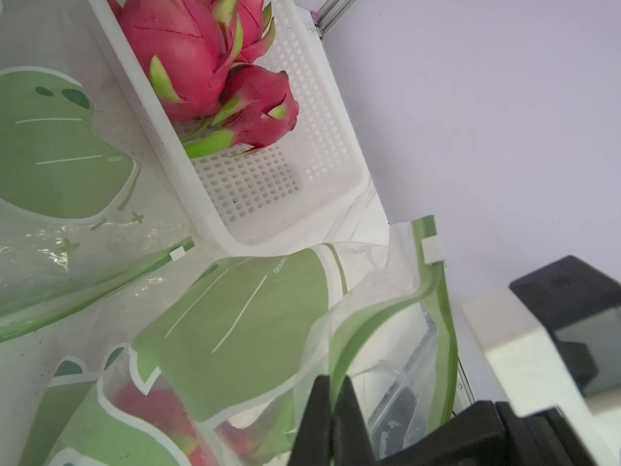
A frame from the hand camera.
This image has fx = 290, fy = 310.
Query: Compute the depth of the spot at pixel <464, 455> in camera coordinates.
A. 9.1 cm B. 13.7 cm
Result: B.
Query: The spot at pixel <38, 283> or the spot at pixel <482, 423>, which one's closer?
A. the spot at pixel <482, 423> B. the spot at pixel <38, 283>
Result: A.
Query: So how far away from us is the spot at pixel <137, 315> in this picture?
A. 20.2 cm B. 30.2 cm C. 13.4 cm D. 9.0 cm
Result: B.
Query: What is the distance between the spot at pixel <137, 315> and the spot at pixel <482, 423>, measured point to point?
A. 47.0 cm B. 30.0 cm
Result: B.
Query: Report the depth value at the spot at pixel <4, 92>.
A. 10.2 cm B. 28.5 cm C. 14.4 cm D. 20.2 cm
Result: D.
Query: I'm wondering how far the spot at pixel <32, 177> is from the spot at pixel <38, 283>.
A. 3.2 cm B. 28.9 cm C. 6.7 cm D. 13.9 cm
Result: C.
